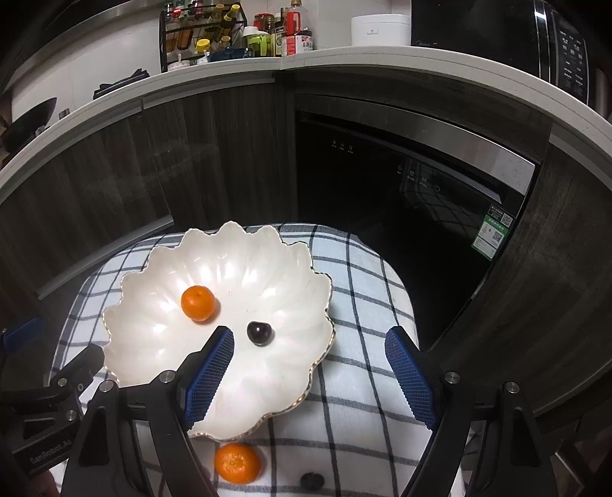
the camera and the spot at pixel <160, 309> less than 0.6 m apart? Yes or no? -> yes
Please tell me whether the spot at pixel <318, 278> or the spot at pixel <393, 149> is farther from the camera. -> spot at pixel <393, 149>
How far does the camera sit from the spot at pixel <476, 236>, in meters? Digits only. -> 0.311
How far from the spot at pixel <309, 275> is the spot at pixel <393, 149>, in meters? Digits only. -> 0.296
